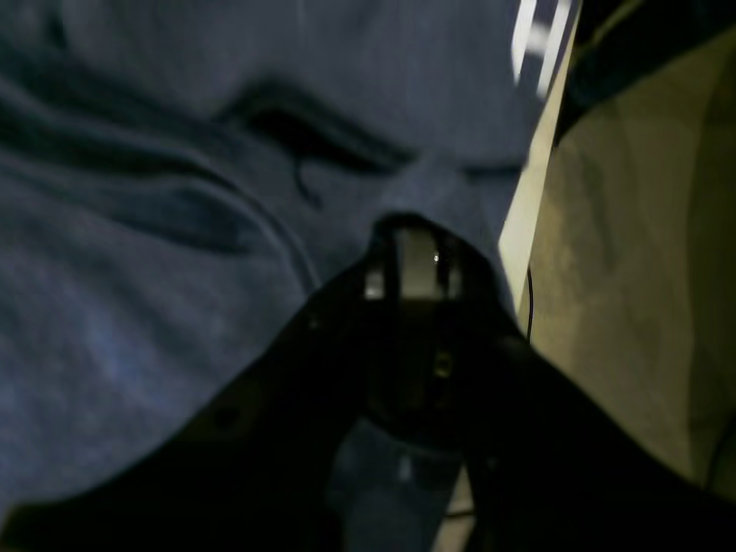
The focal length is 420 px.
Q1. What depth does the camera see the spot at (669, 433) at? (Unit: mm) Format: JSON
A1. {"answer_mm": 894}

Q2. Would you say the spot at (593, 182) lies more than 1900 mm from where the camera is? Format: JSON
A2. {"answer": false}

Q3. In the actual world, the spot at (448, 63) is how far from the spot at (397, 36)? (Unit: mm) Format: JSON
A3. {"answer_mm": 19}

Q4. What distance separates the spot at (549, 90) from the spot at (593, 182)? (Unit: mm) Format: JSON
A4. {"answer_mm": 835}

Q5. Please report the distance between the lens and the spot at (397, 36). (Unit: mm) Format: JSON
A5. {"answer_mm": 138}

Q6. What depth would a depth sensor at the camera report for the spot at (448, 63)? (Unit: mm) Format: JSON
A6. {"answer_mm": 141}

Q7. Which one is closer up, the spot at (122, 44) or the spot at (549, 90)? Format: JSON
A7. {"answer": "spot at (122, 44)"}

